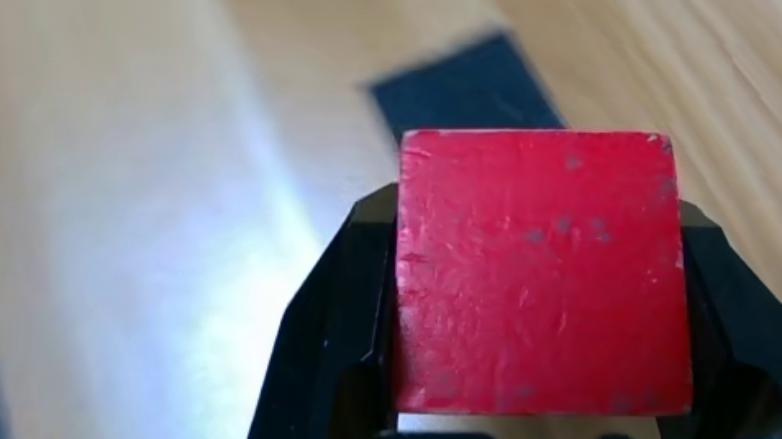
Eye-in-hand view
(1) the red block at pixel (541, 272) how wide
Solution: 4 cm
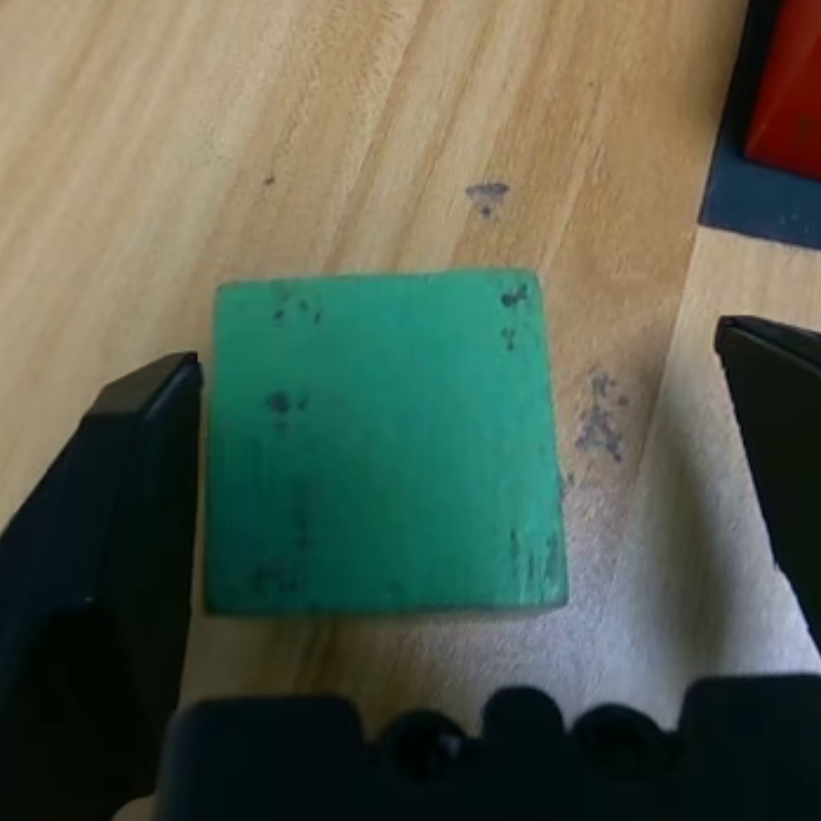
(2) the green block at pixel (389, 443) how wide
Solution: 4 cm
